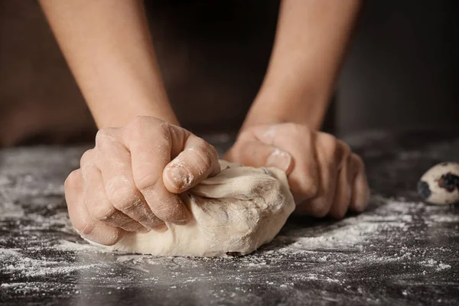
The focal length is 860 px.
the point at (175, 197)/the point at (79, 26) farther from lens	the point at (79, 26)
range the point at (79, 26) to the ball of dough at (222, 216)	0.23 metres
the ball of dough at (222, 216) depth estimate	0.57 metres
